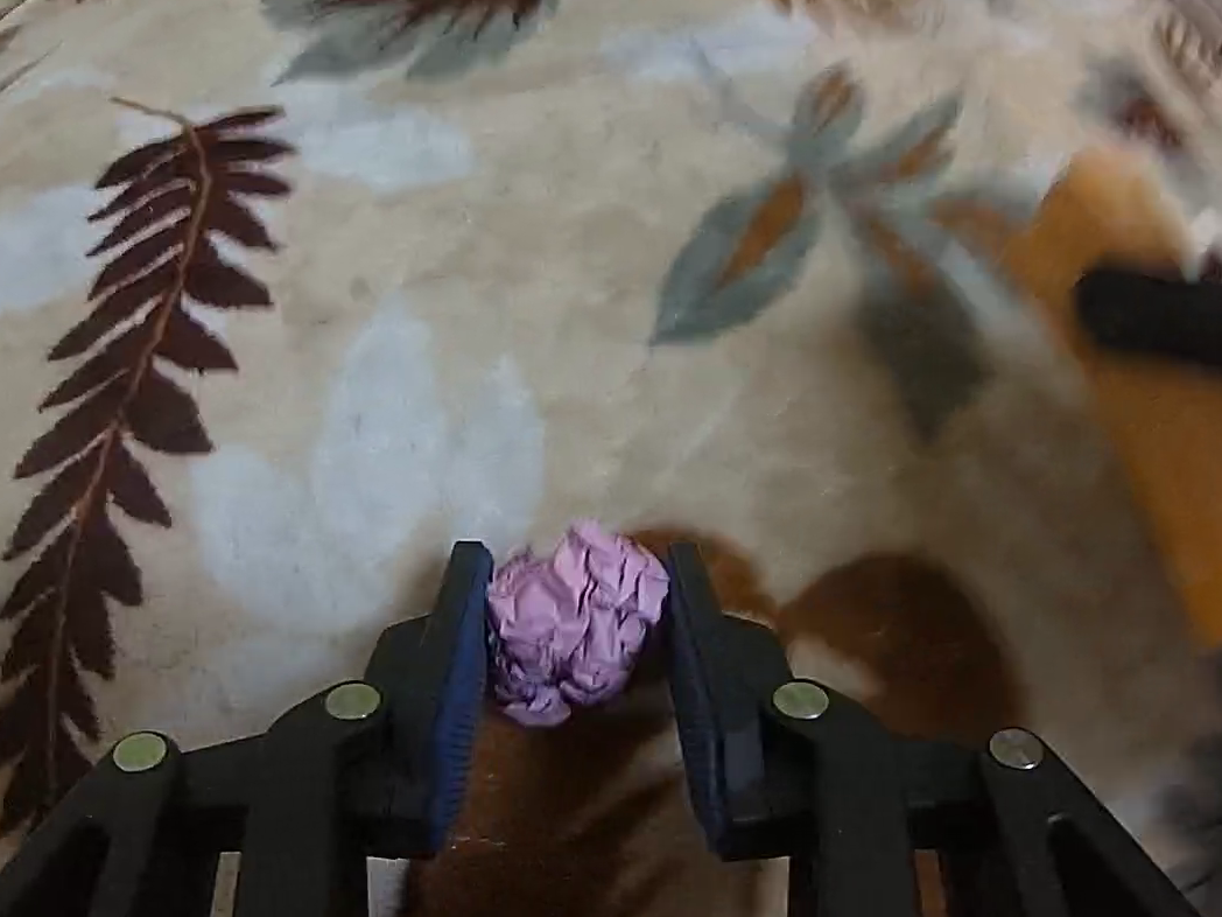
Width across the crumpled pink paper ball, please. The crumpled pink paper ball is roughly 0.026 meters across.
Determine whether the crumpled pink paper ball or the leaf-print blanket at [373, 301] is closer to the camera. Comparing how far the crumpled pink paper ball and the leaf-print blanket are from the camera, the nearer is the crumpled pink paper ball.
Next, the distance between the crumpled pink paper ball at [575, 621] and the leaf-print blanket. The crumpled pink paper ball and the leaf-print blanket sit about 0.090 meters from each other.
